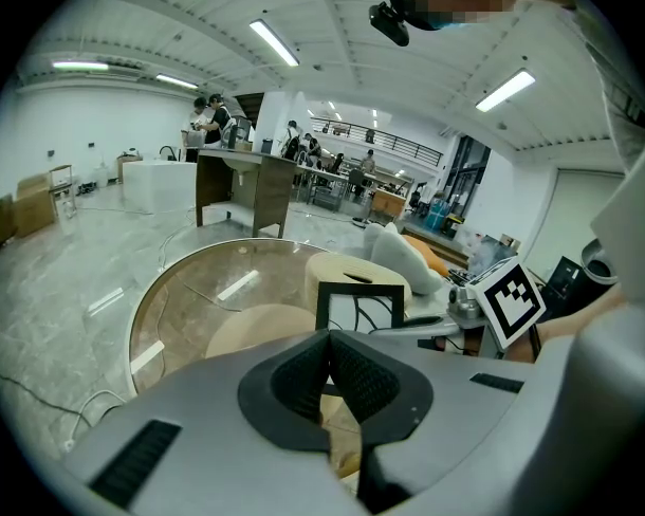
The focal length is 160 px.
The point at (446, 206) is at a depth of 414 centimetres.
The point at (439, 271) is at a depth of 125 centimetres.
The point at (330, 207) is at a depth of 369 centimetres.
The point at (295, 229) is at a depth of 202 centimetres.
